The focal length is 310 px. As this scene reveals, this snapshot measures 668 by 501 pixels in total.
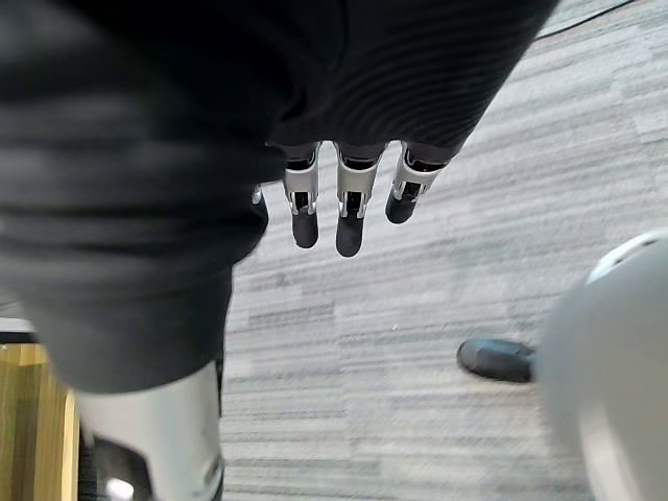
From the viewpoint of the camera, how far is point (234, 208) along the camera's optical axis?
5.3cm

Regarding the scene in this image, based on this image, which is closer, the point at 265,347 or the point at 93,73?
the point at 93,73

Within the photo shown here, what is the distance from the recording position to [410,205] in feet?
0.502

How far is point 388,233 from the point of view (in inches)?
23.85

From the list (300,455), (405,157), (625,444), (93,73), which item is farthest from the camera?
(300,455)

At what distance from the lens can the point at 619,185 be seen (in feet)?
1.554

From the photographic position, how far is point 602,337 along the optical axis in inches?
6.49

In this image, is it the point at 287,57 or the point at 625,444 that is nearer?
the point at 287,57

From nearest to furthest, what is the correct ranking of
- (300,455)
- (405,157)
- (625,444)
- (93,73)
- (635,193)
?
(93,73) → (405,157) → (625,444) → (635,193) → (300,455)

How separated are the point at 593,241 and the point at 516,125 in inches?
9.18

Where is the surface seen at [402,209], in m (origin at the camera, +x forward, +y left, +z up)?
(0.159, -0.039, 0.027)

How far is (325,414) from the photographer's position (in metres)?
0.599

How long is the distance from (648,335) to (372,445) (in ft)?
1.662

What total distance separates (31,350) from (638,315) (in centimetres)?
89.6

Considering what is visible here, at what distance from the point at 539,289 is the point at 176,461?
0.562m

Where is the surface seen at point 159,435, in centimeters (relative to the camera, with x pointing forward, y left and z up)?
(6.4, 3.4, -3.6)

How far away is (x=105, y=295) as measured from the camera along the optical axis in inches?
1.91

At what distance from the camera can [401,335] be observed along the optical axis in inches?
22.24

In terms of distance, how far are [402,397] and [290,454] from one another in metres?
0.256

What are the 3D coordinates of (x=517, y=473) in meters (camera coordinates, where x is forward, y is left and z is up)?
(0.468, -0.289, -0.318)

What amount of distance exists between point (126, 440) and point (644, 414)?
8.00 inches

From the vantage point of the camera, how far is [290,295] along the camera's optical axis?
671 millimetres

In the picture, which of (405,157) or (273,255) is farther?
(273,255)
